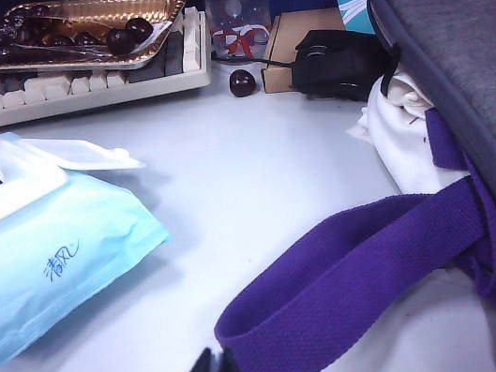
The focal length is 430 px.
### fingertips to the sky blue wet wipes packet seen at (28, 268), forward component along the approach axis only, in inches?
Roughly 4.5 inches

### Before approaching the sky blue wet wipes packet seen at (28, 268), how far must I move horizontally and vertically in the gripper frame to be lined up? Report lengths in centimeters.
11.9 centimeters left, 8.0 centimeters down

